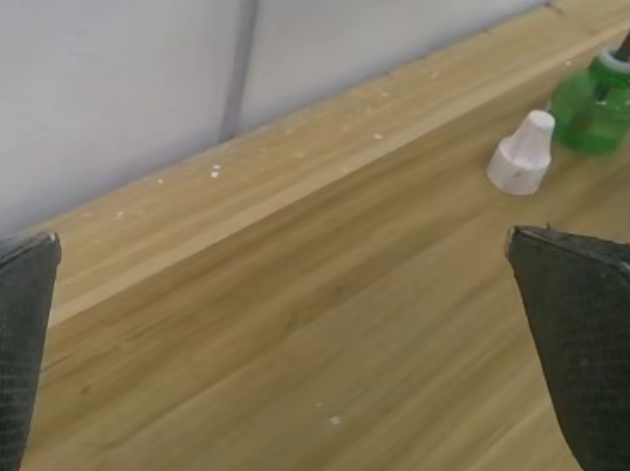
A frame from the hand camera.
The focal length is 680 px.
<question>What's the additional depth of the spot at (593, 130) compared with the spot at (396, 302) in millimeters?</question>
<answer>85 mm.</answer>
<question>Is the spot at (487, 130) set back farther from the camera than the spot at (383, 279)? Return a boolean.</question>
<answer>True</answer>
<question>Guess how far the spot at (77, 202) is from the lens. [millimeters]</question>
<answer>317 mm.</answer>
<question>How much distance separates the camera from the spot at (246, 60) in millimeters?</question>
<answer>334 mm.</answer>
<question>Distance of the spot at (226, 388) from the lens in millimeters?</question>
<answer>258 mm.</answer>
